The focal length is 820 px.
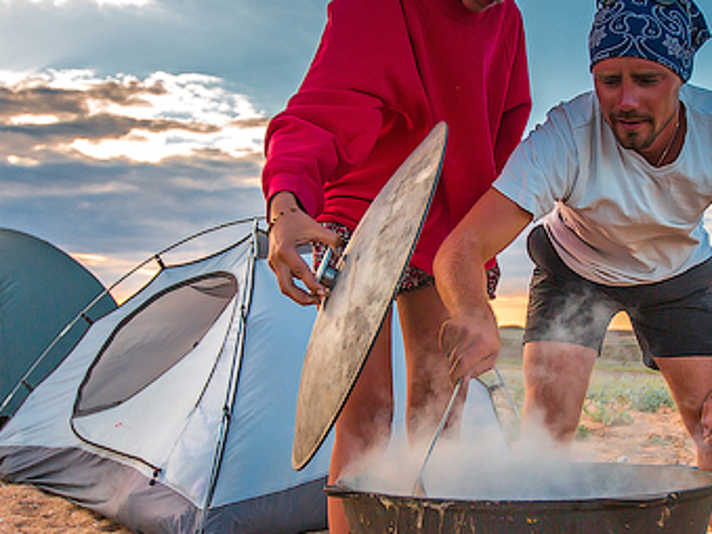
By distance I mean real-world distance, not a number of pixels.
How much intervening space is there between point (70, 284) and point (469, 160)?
18.1 feet

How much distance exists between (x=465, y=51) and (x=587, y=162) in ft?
1.43

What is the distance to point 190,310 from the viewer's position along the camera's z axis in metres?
4.94

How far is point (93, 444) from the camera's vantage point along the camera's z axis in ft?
15.1

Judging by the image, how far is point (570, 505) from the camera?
4.07 feet

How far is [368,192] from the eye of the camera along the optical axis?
2.20 metres

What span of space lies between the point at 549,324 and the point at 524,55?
0.81 meters

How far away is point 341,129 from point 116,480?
294 cm

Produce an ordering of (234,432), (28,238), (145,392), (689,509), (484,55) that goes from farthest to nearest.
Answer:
1. (28,238)
2. (145,392)
3. (234,432)
4. (484,55)
5. (689,509)

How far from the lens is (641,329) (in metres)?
2.46

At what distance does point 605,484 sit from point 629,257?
78 cm

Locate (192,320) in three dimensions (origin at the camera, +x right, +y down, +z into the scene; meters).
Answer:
(-0.93, 0.32, 4.86)

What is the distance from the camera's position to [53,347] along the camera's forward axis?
6.37 m

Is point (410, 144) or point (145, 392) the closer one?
point (410, 144)

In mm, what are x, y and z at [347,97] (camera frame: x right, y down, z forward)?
(-10, -405, 2054)

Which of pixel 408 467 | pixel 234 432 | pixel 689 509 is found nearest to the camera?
pixel 689 509

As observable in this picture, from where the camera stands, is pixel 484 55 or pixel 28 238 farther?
pixel 28 238

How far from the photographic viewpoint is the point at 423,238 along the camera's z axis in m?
2.21

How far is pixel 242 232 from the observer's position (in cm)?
489

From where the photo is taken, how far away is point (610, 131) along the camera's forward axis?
86.7 inches

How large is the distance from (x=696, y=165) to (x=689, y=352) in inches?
22.6

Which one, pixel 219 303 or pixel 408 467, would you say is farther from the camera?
pixel 219 303

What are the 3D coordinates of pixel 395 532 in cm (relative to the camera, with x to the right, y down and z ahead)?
(7, 46, 138)
